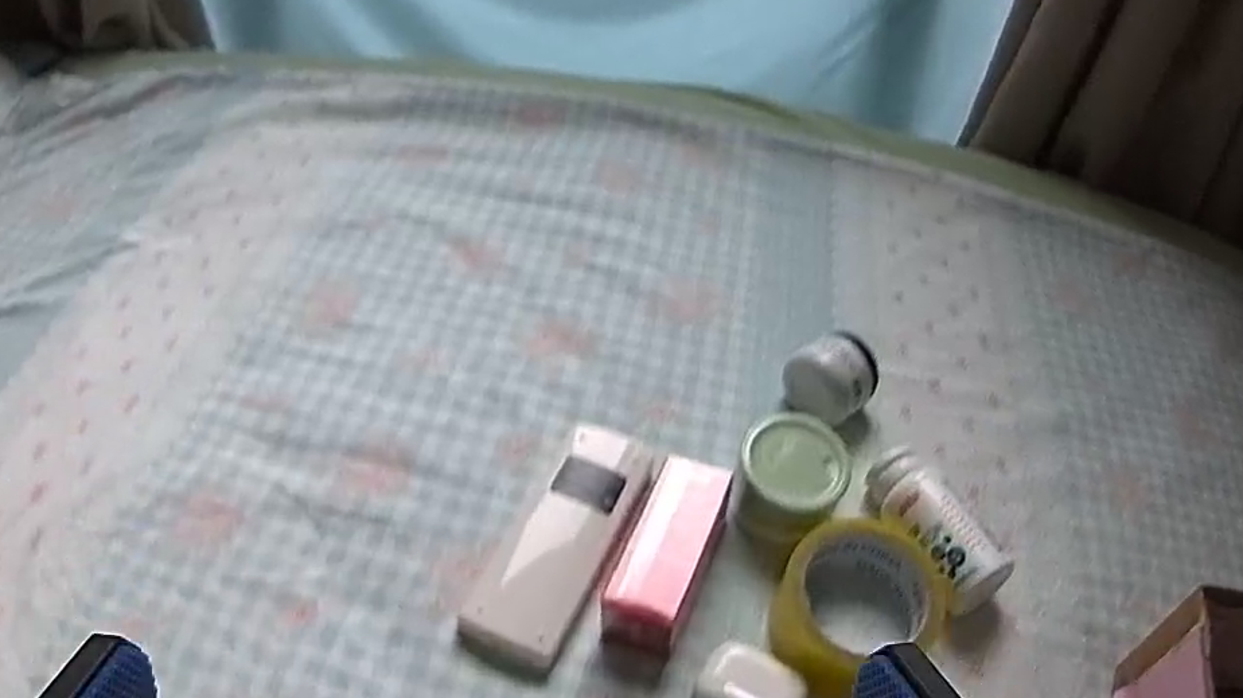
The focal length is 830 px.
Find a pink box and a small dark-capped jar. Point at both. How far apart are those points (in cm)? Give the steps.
Pink box: pixel (666, 550), depth: about 43.2 cm
Small dark-capped jar: pixel (832, 371), depth: about 50.3 cm
Offset across the image: about 15.8 cm
Depth offset = 50.3 - 43.2 = 7.1 cm
Straight-line distance = sqrt(offset across the image^2 + depth offset^2) = sqrt(15.8^2 + 7.1^2) = 17.3 cm
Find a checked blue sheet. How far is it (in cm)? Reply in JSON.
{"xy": [240, 396], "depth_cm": 55.6}
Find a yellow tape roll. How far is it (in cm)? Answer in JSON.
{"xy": [862, 585], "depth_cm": 45.5}
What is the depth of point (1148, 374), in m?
0.546
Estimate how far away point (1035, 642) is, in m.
0.416
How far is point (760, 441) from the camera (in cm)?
47.9
